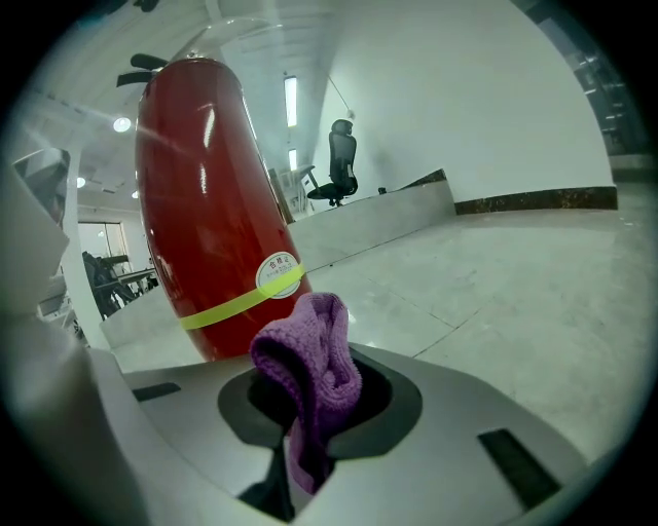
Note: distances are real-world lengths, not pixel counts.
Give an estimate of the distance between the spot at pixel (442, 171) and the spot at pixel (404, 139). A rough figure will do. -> Close to 48 cm.
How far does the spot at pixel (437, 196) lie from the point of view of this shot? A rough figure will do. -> The camera is 89 cm from the spot at pixel (437, 196).
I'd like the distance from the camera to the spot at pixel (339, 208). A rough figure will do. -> Depth: 81 cm.
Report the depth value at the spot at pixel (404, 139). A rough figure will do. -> Looks like 106 cm.
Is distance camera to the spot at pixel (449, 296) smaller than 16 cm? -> no
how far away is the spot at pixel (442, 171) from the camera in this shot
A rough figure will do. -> I'd say 89 cm.
